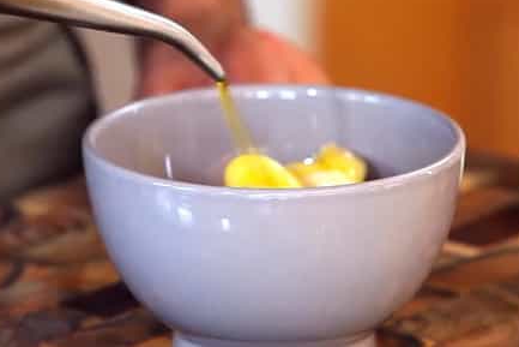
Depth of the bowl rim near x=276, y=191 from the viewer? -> The distance between the lens and the bowl rim near x=276, y=191 is 0.720m.
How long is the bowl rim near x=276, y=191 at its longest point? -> Judging from the image, the bowl rim near x=276, y=191 is about 0.140m long.
